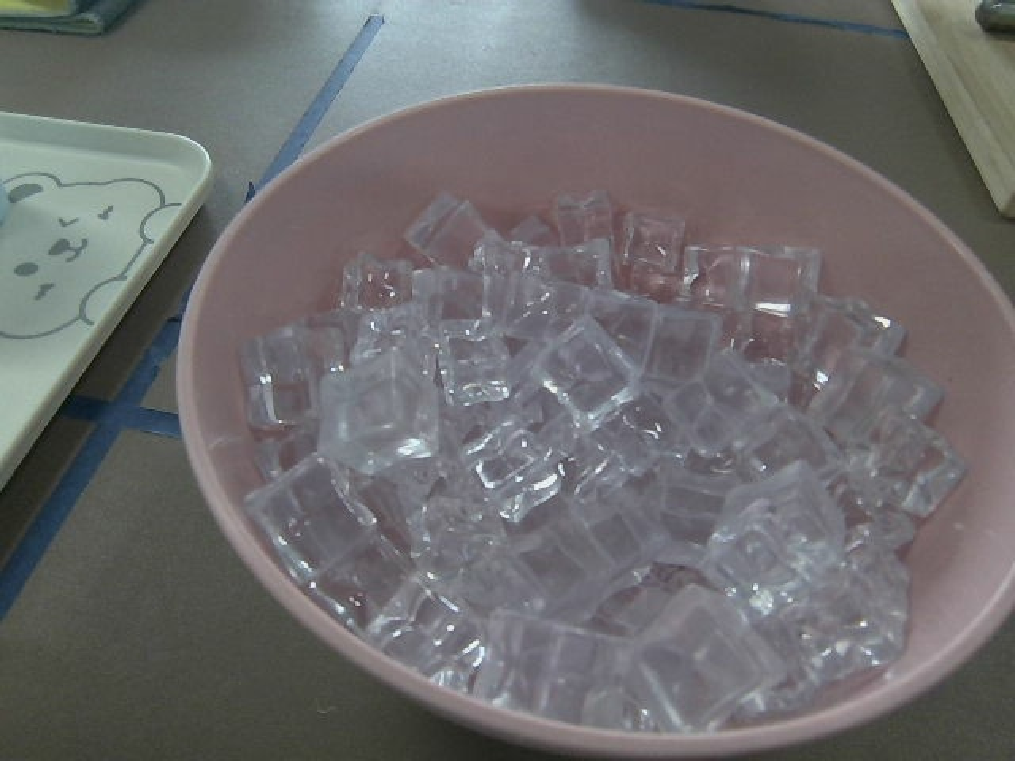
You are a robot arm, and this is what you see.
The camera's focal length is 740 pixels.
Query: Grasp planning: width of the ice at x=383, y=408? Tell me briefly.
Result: Roughly 33 mm.
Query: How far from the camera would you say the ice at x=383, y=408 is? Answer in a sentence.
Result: It's about 185 mm away.
